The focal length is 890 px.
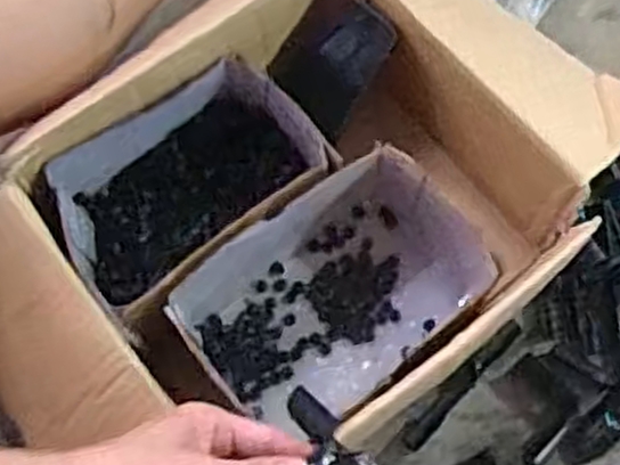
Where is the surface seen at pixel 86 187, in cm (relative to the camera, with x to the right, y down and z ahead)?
(-17.6, -3.6, 70.9)

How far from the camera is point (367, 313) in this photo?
726 millimetres

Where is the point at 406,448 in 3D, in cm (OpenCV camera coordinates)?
(7.6, 17.1, 70.5)

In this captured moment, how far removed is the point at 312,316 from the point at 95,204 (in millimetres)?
197

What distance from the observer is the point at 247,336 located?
2.364 feet

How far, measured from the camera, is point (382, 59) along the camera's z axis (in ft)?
2.37

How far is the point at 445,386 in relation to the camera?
0.70 meters

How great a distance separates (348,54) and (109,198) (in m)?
0.23

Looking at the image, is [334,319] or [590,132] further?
[334,319]

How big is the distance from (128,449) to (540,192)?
348mm

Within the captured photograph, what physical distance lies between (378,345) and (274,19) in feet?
0.90

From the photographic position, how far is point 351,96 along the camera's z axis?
749mm

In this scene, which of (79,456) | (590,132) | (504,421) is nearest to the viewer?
(79,456)

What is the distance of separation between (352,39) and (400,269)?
0.19m

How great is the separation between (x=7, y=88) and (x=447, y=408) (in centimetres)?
42.0

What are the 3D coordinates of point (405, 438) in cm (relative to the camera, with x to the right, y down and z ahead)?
(7.5, 16.3, 70.4)

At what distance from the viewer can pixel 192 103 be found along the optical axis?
2.364 feet

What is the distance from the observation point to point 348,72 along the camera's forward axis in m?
0.74

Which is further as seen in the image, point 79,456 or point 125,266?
point 125,266

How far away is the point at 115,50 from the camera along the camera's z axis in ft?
2.40

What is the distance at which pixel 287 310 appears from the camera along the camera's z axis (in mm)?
726

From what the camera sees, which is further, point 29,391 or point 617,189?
point 617,189

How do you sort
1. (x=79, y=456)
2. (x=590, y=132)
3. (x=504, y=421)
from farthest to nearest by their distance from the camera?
(x=504, y=421) → (x=590, y=132) → (x=79, y=456)
